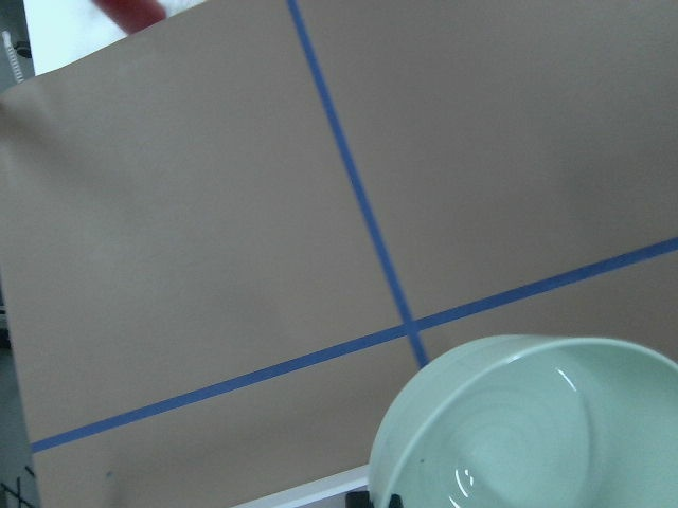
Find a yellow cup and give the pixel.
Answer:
Not in this picture
For this image, determine the depth of pixel 260,326. Report lengths in inches. Roughly is fine. Say it as you would aloud.
Answer:
Eighteen inches
Please compare the bowl located at 530,423 and pixel 534,134 and say which is nearer to the camera.
Answer:
The bowl located at 530,423
